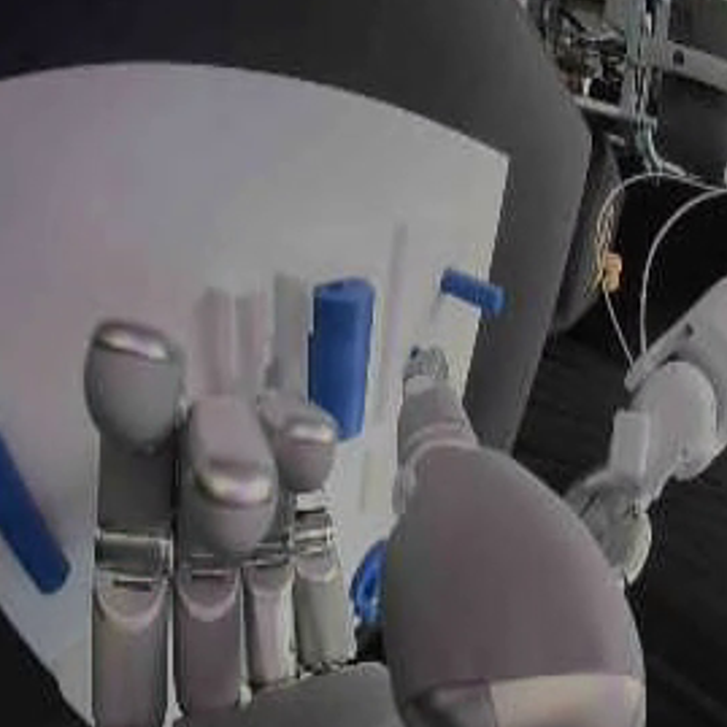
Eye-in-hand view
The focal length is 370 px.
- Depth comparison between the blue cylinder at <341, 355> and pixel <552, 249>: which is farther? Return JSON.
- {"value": "pixel <552, 249>"}
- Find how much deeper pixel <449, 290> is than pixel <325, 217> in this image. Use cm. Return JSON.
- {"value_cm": 8.9}
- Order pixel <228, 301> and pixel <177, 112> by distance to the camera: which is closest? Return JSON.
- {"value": "pixel <177, 112>"}
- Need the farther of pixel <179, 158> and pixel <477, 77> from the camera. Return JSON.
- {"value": "pixel <477, 77>"}
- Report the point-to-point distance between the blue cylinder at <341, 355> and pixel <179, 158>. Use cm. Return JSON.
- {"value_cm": 9.1}
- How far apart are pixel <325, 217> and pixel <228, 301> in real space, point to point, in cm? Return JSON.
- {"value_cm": 5.7}
